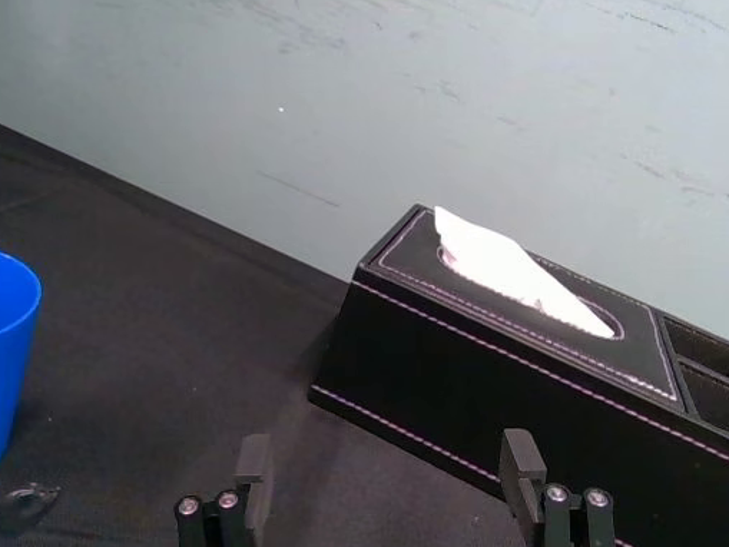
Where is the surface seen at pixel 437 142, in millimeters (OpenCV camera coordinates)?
(84, -152, 656)

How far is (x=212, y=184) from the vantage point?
2.520 feet

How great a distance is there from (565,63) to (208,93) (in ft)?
1.419

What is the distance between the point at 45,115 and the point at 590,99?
0.744 metres

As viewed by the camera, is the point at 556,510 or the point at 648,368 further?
the point at 648,368

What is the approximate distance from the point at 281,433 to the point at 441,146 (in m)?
0.445

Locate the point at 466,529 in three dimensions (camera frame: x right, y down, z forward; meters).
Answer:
(0.052, 0.131, 0.288)

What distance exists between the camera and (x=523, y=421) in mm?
290

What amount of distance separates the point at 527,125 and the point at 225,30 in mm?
381

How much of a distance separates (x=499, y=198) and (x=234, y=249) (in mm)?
341

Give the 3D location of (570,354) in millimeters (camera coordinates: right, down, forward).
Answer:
(101, 40, 280)

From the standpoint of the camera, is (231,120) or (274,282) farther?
(231,120)

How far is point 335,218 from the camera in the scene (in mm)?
730

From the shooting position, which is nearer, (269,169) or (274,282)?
(274,282)

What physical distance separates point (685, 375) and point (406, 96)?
17.40 inches

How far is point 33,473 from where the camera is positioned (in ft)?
0.775

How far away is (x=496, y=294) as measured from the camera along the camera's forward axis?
313 mm

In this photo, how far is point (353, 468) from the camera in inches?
11.75

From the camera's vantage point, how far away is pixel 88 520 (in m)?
0.227

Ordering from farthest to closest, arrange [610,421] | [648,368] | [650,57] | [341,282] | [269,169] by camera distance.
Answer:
1. [269,169]
2. [650,57]
3. [341,282]
4. [648,368]
5. [610,421]

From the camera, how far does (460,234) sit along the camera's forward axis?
1.085 feet

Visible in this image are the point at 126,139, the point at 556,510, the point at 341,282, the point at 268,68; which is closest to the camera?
the point at 556,510

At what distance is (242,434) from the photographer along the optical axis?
293 mm
